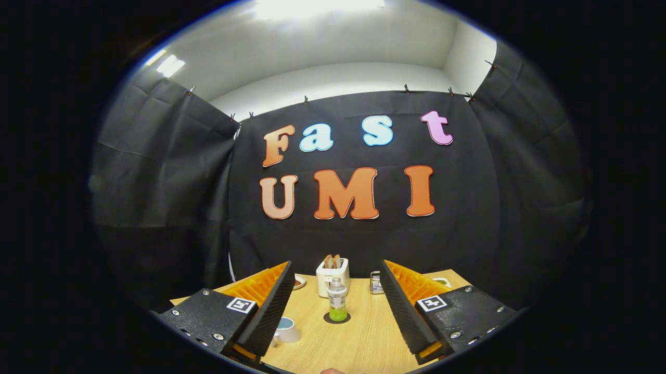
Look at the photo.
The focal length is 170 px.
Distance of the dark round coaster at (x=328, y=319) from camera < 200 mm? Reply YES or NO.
NO.
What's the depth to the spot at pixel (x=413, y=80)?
~1391 mm.
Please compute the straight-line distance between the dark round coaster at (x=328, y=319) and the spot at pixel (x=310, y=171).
~856 mm.
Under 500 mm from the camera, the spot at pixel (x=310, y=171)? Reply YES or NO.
NO.
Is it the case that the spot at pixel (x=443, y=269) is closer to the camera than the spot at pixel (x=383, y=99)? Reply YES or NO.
YES.
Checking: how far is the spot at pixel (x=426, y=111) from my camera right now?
~881 mm.
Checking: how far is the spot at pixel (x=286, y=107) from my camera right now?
~1222 mm.
